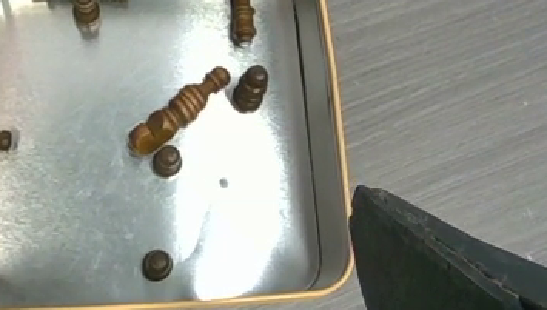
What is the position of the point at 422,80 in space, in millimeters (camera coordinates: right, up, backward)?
(82, 42, -393)

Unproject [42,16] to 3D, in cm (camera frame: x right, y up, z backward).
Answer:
(-12.9, 7.7, -35.4)

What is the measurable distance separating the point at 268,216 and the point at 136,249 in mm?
71

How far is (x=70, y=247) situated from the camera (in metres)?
0.330

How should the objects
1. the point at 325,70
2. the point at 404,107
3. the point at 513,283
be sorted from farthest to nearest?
the point at 404,107, the point at 325,70, the point at 513,283

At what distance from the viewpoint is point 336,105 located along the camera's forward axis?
0.320m

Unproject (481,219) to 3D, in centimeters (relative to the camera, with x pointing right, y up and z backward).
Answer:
(10.9, -3.4, -38.1)

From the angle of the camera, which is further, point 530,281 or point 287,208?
point 287,208

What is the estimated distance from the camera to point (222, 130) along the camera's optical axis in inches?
14.12

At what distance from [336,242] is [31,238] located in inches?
5.94

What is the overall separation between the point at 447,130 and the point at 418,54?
0.046m

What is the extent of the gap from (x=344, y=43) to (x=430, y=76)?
2.04 inches

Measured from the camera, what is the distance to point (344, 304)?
0.355 metres

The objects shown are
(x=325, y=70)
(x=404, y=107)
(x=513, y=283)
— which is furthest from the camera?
(x=404, y=107)

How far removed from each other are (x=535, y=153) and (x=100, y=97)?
24.2 cm

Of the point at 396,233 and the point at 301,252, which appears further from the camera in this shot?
the point at 301,252

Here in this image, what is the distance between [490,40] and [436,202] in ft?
0.340

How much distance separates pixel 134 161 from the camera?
0.346 metres

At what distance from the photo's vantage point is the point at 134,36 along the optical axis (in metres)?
0.361

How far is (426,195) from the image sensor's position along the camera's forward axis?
37.8 cm

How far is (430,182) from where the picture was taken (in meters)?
0.379

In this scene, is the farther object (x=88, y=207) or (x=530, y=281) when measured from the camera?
(x=88, y=207)

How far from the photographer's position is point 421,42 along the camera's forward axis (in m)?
0.398
